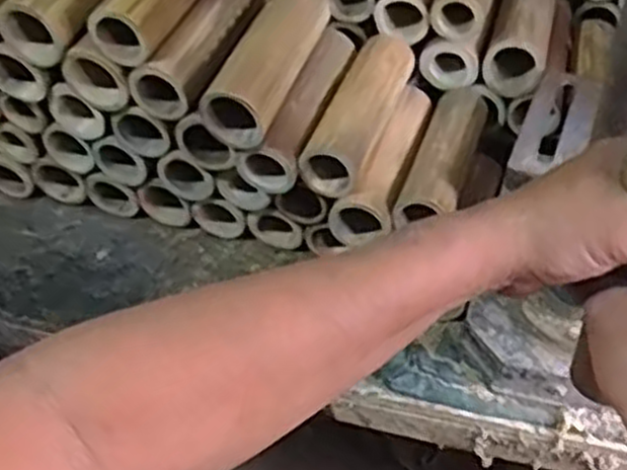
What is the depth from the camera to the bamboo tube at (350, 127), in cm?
71.2
